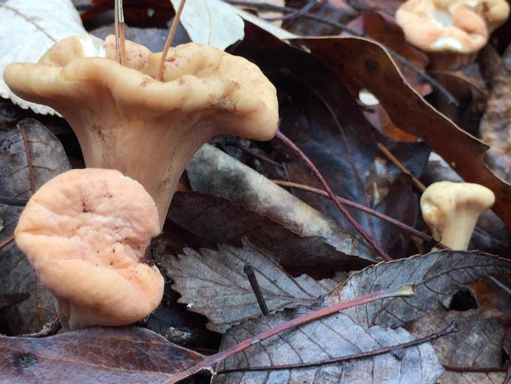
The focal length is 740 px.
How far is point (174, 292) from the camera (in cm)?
13.9
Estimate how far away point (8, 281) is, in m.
0.134
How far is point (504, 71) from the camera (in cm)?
23.0
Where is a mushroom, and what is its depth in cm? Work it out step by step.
Pixel: (92, 246)
Edge pixels: (66, 172), (121, 324)
Apparent size = √((121 - 66)² + (324 - 172)²) = 162 px
Actual size ≈ 2.4 cm
Depth = focal length · actual size / apparent size = 740 · 2.4 / 162 = 11.0 cm
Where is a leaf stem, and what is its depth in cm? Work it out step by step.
Pixel: (331, 194)
Edge pixels: (278, 129), (386, 260)
Apparent size = √((386 - 278)² + (260 - 129)²) = 170 px
Actual size ≈ 3.7 cm
Depth = focal length · actual size / apparent size = 740 · 3.7 / 170 = 16.1 cm
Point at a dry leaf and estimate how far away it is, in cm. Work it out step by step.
Pixel: (259, 234)
Edge pixels: (171, 203), (363, 267)
Apparent size = √((363 - 171)² + (267 - 203)²) = 202 px
Actual size ≈ 4.0 cm
Depth = focal length · actual size / apparent size = 740 · 4.0 / 202 = 14.7 cm
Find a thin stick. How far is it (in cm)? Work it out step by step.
Pixel: (352, 356)
Edge pixels: (216, 374), (456, 329)
Apparent size = √((456 - 216)² + (374 - 329)²) = 244 px
Actual size ≈ 4.1 cm
Depth = focal length · actual size / apparent size = 740 · 4.1 / 244 = 12.4 cm
